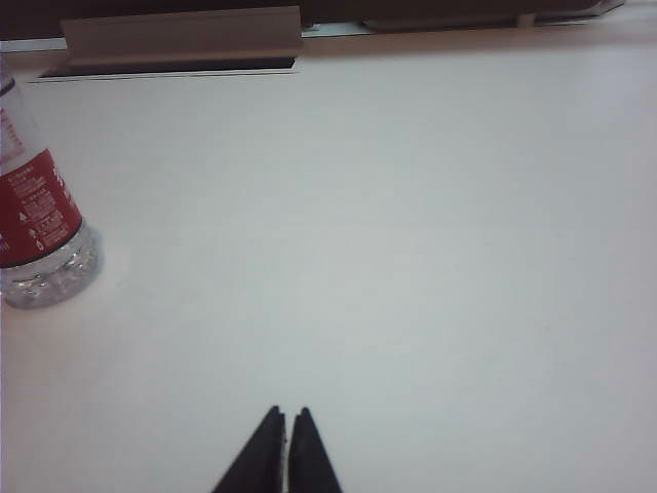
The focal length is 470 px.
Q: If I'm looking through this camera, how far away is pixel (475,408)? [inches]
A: roughly 8.6in
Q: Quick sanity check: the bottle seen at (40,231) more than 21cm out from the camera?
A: yes
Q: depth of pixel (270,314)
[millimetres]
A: roughly 274mm
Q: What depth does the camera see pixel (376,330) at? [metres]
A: roughly 0.259m
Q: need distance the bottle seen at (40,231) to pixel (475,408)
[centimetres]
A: roughly 25.6cm
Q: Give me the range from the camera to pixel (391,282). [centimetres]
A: roughly 28.7cm
